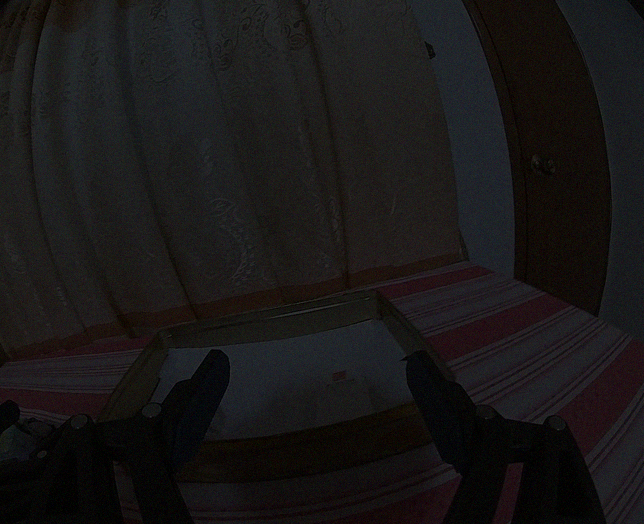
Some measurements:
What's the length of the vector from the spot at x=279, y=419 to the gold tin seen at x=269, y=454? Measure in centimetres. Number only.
6.8

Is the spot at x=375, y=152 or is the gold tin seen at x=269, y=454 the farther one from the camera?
spot at x=375, y=152

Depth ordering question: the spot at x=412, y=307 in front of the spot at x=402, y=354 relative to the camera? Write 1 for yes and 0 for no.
0

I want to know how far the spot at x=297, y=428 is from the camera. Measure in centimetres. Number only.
19.6

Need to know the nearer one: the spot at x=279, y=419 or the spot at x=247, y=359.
spot at x=279, y=419

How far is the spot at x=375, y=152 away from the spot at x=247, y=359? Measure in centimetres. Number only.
36.0

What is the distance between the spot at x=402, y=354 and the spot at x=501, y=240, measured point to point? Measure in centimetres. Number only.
54.6

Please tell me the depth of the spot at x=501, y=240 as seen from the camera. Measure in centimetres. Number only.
62.0

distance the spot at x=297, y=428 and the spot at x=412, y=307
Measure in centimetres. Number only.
25.3

